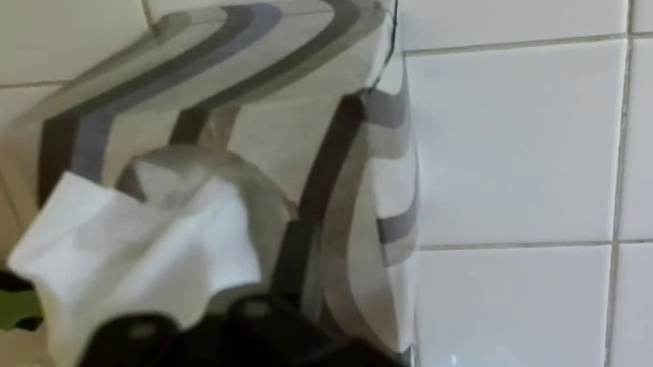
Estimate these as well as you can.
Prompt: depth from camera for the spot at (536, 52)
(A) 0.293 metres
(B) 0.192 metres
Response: A

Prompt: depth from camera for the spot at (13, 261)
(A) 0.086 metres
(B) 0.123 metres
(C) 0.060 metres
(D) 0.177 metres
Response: D

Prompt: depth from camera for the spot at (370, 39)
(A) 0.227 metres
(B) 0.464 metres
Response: A

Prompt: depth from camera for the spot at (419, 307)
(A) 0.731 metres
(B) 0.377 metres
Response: B

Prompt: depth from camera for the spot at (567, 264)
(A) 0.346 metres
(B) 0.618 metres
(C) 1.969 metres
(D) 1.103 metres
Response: A

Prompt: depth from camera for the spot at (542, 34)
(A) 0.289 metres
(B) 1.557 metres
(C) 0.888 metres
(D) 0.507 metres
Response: A

